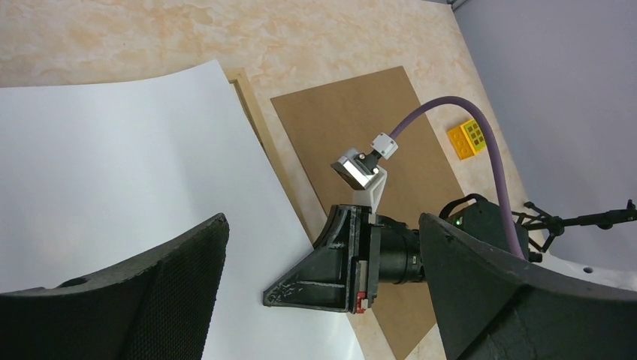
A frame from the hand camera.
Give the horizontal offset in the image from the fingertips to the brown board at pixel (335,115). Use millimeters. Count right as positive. +17
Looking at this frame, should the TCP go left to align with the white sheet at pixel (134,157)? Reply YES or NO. YES
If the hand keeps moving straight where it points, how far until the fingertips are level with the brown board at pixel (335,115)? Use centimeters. 31.2
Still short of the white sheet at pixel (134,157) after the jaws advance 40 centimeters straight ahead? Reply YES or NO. NO
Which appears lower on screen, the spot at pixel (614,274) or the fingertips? the spot at pixel (614,274)
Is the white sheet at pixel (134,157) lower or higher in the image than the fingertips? higher
